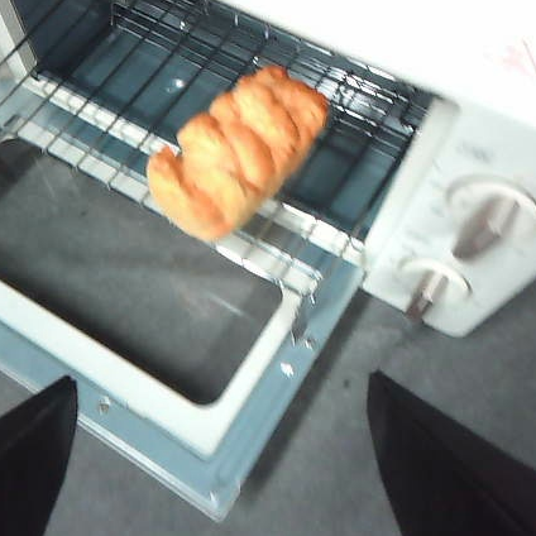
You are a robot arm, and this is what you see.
Project the centers of the bread @ (253, 138) and the oven @ (432, 200) onto the image's horizontal axis. Which end of the resulting interval, left or right, comes from the oven @ (432, 200)? Answer: Right.
Which direction should a lid resting on the oven @ (432, 200) be shifted in the image to cover the bread @ (253, 138) instead, right or left? Answer: Left.
